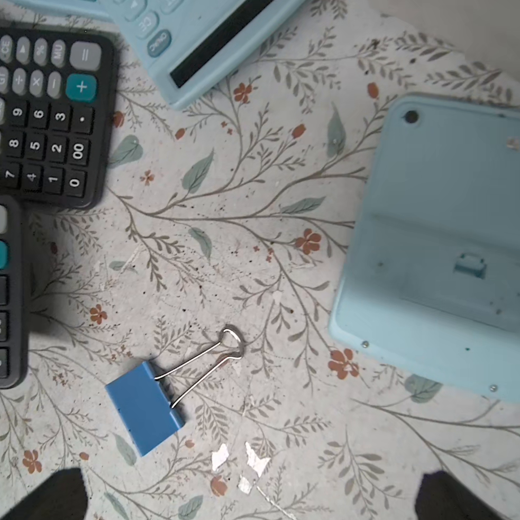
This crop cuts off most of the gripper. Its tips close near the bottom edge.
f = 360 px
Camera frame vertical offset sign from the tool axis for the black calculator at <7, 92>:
up
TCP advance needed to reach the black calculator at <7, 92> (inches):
9.2
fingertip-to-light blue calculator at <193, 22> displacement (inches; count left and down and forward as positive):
1.6, -5.0, 8.3
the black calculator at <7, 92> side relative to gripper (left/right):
left
